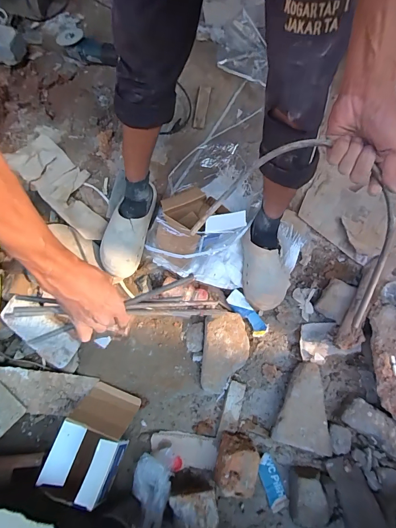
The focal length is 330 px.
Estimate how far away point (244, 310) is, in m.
0.889
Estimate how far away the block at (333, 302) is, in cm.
90.2
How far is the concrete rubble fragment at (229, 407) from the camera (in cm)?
81.9
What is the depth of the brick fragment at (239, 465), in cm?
74.5
